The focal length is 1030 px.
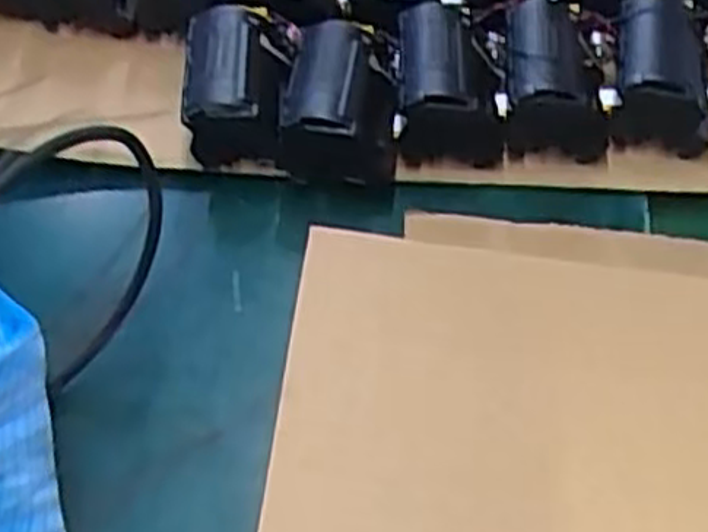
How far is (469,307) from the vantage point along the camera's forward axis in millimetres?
371

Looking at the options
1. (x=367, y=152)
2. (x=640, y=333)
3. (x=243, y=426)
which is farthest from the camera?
(x=367, y=152)

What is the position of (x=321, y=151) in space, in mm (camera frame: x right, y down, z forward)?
(-14, -50, 451)

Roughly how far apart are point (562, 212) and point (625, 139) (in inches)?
1.96

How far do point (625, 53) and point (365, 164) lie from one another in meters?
0.127

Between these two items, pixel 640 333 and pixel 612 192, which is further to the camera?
pixel 612 192

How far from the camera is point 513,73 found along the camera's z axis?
0.472m

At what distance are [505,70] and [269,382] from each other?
18.7 cm

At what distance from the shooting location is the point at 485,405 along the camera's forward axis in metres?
0.354

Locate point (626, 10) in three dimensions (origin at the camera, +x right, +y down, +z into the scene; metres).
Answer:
(0.126, -0.118, 0.472)

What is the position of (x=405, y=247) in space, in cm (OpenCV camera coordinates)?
(1.9, -0.7, 37.8)

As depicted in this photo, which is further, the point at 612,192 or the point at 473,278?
the point at 612,192

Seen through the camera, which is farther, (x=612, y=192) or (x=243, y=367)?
(x=612, y=192)

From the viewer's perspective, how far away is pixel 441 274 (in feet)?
1.225

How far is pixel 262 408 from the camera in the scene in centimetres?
39.1

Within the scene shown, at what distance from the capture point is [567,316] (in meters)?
0.362

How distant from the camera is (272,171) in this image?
1.544ft

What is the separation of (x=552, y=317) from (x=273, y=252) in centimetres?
13.7

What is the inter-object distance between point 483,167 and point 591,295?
0.121 m

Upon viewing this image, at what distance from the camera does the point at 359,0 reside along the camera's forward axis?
0.507 metres

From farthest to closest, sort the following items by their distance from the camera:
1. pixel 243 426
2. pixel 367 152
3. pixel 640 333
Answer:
1. pixel 367 152
2. pixel 243 426
3. pixel 640 333

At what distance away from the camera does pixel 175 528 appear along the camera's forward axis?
1.232 feet

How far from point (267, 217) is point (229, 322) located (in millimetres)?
62
